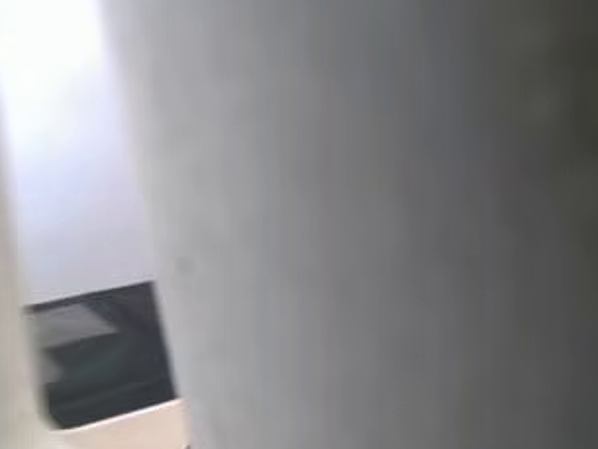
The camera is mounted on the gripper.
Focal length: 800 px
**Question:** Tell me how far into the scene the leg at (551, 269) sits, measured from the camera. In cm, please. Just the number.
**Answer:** 4.5

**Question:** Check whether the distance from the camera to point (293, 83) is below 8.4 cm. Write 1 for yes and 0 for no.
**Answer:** 1

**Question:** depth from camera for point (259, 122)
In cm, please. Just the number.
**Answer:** 5.0

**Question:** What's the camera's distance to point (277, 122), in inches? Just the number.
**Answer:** 1.9

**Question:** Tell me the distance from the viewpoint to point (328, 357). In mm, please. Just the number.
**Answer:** 52

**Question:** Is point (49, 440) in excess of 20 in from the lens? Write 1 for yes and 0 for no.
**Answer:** 0

